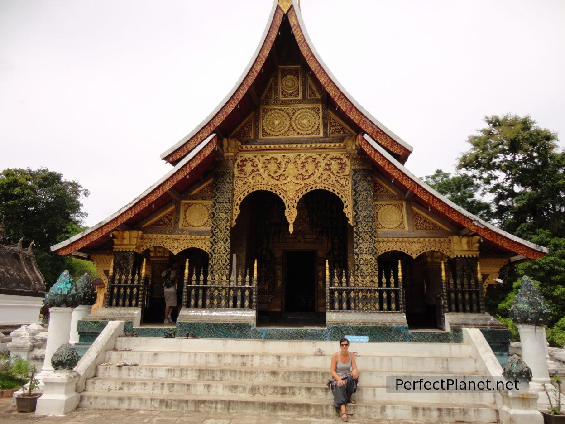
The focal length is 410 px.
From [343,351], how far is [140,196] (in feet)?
14.3

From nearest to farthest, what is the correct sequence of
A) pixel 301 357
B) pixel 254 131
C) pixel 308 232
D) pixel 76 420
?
pixel 76 420 < pixel 301 357 < pixel 254 131 < pixel 308 232

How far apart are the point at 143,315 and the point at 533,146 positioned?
1780cm

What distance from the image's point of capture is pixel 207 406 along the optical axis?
4.94 metres

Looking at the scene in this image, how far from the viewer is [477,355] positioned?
583cm

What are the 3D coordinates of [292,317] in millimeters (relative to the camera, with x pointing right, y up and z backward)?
(236, -2548, -9886)

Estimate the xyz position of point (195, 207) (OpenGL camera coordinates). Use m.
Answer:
(-1.73, 0.10, -8.10)

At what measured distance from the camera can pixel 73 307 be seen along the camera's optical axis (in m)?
5.65

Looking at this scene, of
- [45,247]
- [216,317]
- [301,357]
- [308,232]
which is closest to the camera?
[301,357]

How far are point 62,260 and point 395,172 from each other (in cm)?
2747

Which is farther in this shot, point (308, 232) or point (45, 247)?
point (45, 247)

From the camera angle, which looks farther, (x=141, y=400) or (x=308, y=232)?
(x=308, y=232)

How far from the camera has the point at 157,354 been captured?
607 centimetres

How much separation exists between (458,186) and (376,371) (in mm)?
17241

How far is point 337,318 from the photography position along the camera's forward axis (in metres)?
6.78

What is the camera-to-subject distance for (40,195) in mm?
28104

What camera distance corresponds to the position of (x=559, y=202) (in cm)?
1672

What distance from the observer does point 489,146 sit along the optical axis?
63.3 ft

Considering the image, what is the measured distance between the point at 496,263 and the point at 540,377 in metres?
3.04

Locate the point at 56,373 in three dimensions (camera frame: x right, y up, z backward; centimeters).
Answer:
(-280, -199, -508)

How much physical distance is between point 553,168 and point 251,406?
1715 centimetres

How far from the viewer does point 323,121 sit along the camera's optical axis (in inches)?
325

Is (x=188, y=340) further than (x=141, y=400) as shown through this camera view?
Yes
